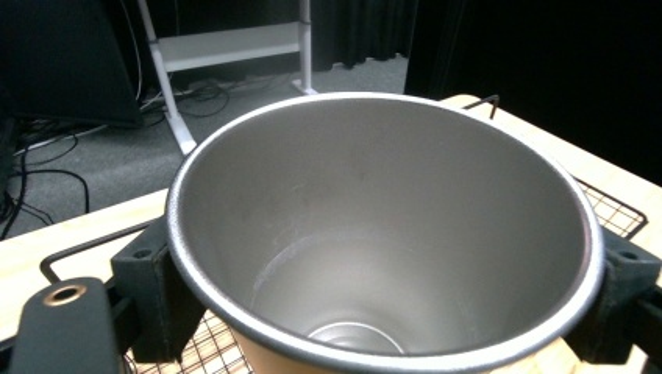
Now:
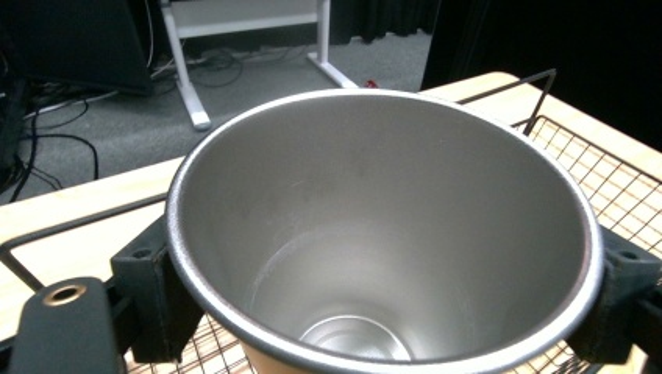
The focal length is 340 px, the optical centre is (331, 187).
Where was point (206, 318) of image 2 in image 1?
[206, 324]
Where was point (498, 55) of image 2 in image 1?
[472, 75]
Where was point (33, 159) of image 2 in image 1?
[23, 195]
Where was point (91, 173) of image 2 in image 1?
[82, 206]
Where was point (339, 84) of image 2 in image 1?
hidden
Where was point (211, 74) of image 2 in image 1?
[199, 104]
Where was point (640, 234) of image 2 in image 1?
hidden
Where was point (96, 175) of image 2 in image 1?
[87, 208]
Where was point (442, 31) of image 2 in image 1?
[418, 52]
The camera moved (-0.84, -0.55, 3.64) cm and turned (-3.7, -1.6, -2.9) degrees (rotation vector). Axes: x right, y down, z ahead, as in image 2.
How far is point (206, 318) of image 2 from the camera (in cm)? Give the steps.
In image 1: (206, 324)
Lens distortion: small
With the camera's turn undone = (206, 324) rotated by (3.7, 1.6, 2.9) degrees = (213, 292)
Parallax in y = 292 - 318 = -26 px
Pixels from centre = 292 - 187 = 105 px
Depth = (focal length * move down - pixels from centre * move ahead) / parallax = (340 * (-0.55) - 105 * 3.64) / (-26) = (-187 - 382.2) / (-26) = -569.2 / (-26) = 21.9 cm
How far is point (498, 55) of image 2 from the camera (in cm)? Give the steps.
In image 1: (472, 75)
Lens distortion: small
With the camera's turn undone = (472, 75) rotated by (3.7, 1.6, 2.9) degrees = (493, 56)
Parallax in x = 493 - 498 = -5 px, too small to triangulate
Depth: about 130.2 cm
